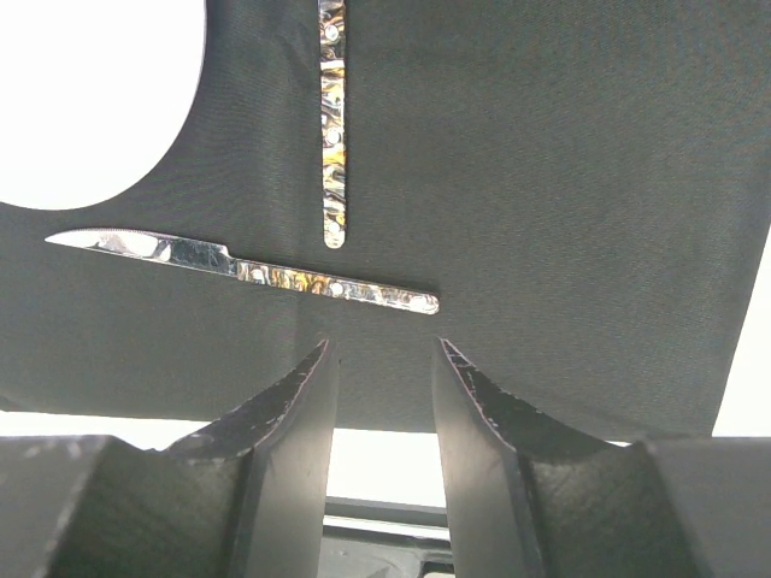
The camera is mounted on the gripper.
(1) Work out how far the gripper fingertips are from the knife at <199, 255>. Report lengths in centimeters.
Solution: 16.5 centimeters
